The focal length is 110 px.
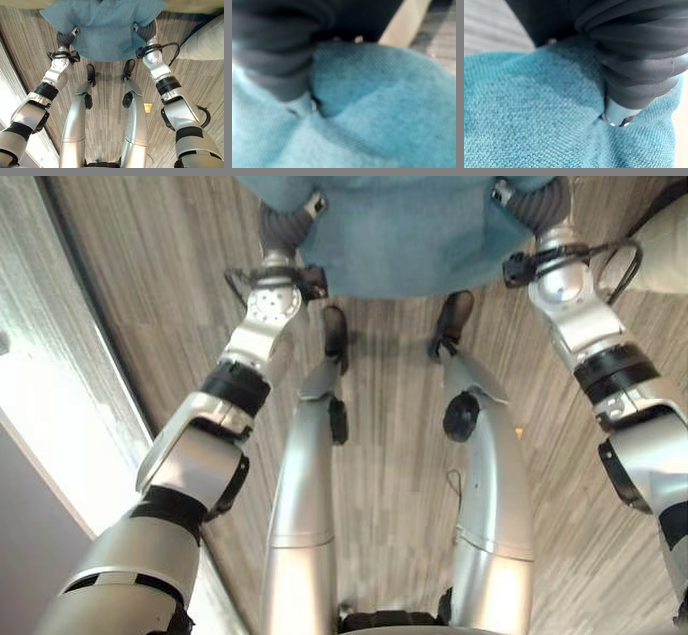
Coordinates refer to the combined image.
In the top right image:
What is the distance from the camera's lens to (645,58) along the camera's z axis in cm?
6.5

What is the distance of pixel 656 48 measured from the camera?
5.9cm

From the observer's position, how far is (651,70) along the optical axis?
6.5 cm

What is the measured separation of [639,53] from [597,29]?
0.097 feet

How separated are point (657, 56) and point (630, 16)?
2.8cm

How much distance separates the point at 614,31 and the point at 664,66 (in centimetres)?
3.6

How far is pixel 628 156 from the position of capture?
0.088m

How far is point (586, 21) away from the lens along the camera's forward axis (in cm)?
6.5

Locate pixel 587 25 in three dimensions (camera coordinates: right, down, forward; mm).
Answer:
(6, -39, 67)

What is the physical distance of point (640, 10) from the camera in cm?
4.9

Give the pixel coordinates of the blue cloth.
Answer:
[534, 115]

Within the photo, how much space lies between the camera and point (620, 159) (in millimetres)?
90

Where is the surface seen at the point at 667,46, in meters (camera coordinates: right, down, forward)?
(0.046, -0.023, 0.057)

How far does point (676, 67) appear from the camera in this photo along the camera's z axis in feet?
0.218
